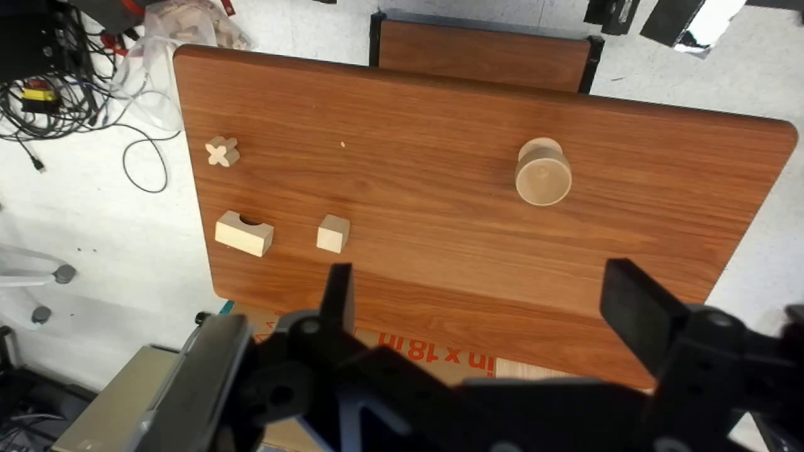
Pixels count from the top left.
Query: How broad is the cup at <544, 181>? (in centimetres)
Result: 4.6 cm
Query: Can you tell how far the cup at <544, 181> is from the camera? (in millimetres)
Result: The cup at <544, 181> sits about 404 mm away.
